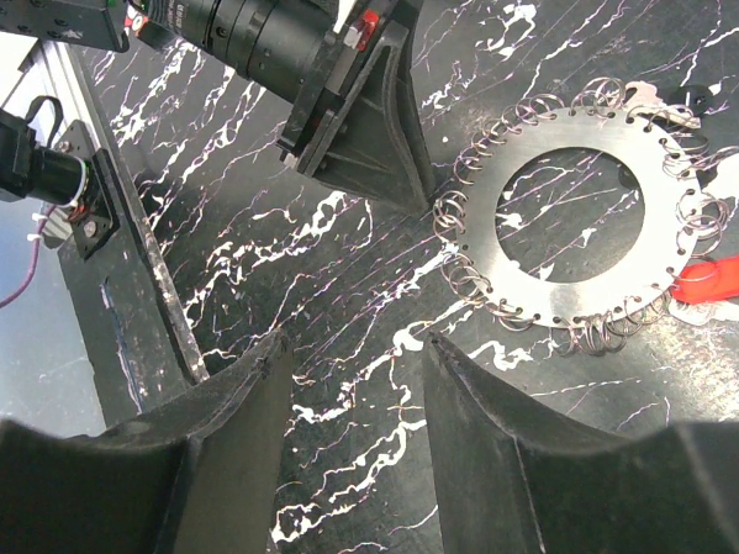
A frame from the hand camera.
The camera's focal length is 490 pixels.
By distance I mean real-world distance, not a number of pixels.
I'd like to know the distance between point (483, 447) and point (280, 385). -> 6.4 centimetres.
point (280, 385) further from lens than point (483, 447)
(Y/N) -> Y.
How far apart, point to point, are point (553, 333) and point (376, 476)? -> 15.6 centimetres.
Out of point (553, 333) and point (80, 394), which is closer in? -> Point (553, 333).
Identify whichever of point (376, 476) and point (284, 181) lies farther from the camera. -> Point (284, 181).
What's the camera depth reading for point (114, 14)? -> 24.3 centimetres.
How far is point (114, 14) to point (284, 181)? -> 20.1 centimetres.
